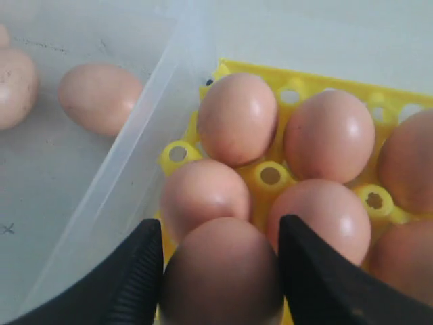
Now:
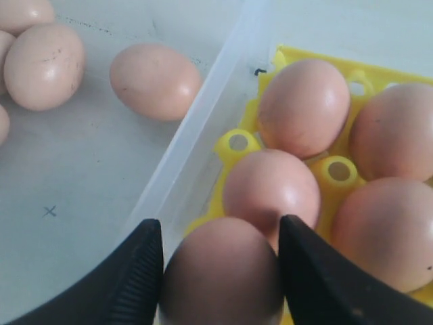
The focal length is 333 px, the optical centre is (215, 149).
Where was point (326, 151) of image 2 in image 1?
[263, 156]
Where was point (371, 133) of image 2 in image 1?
[295, 139]
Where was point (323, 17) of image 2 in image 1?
[268, 28]
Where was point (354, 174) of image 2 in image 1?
[284, 177]
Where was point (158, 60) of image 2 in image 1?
[102, 79]
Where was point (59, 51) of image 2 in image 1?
[8, 74]
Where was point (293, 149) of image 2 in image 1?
[227, 158]
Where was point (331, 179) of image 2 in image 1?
[263, 183]
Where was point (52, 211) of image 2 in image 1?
[10, 229]
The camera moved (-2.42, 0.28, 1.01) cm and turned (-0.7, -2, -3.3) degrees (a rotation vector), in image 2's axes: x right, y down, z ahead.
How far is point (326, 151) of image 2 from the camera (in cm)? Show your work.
Same point in image 1: (263, 156)
Lens distortion: small
With the camera's turn undone = (263, 156) rotated by (0.7, 2, 3.3) degrees = (275, 155)
Shift in x = 275 - 326 = -51 px
Pixels from centre = 275 - 215 = 60 px
Depth = (focal length * move right - pixels from centre * move ahead) / shift = (333 * (-2.42) - 60 * 1.01) / (-51) = (-805.86 - 60.6) / (-51) = -866.46 / (-51) = 17.0 cm
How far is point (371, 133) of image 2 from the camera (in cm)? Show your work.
Same point in image 1: (295, 139)
Lens distortion: small
With the camera's turn undone = (295, 139) rotated by (0.7, 2, 3.3) degrees = (308, 140)
Shift in x = 308 - 371 = -63 px
Pixels from centre = 308 - 215 = 93 px
Depth = (focal length * move right - pixels from centre * move ahead) / shift = (333 * (-2.42) - 93 * 1.01) / (-63) = (-805.86 - 93.93) / (-63) = -899.79 / (-63) = 14.3 cm
